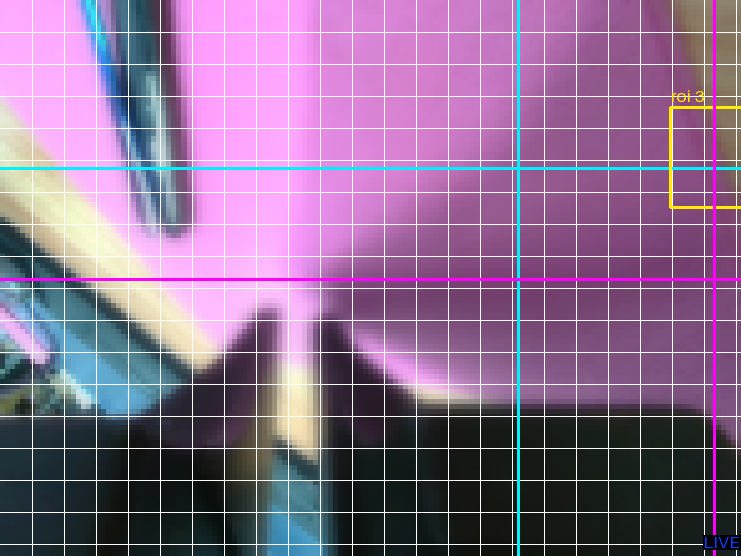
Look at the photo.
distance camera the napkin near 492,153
8.4 cm

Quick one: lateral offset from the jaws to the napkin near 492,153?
right by 3.2 cm

